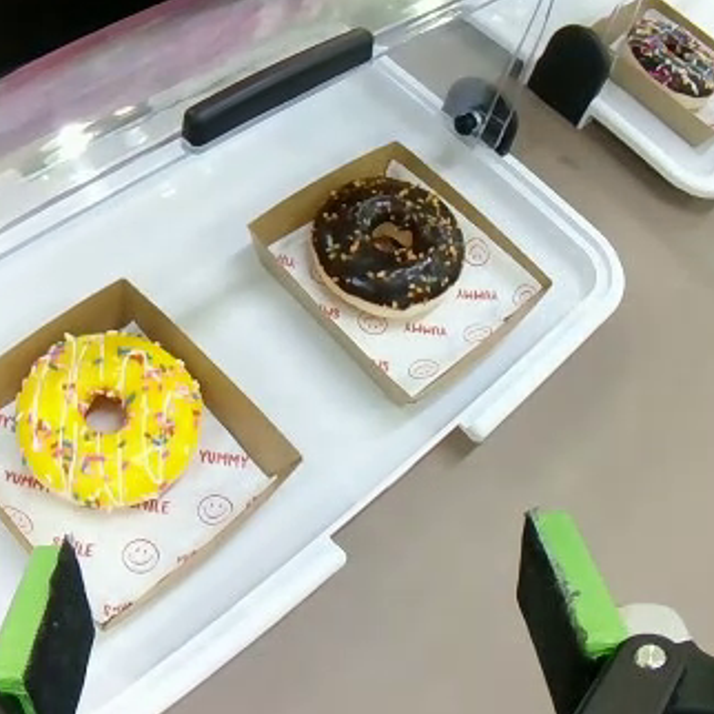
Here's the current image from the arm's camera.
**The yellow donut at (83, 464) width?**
Best guess: 93 millimeters.

